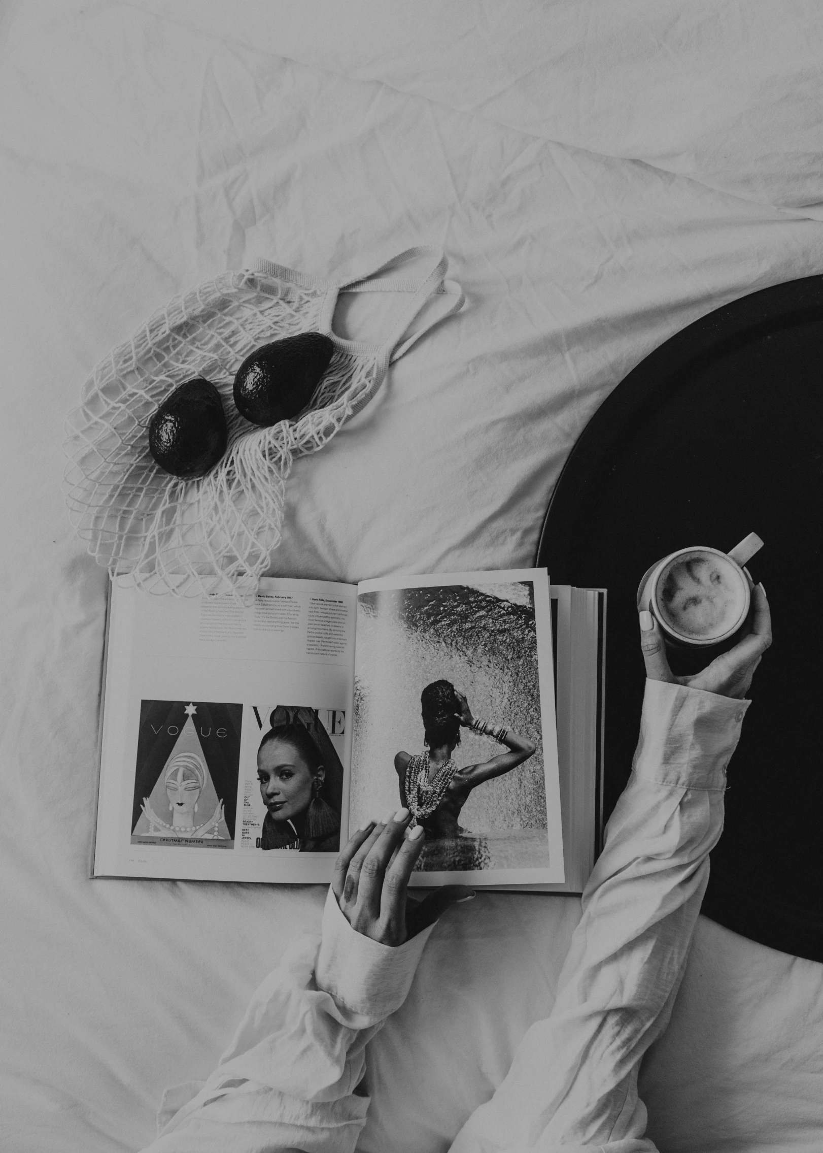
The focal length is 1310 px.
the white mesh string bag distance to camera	120 centimetres.
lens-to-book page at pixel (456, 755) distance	117 centimetres.
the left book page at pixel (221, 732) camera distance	119 centimetres.
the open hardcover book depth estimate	119 centimetres.
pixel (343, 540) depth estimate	121 centimetres.
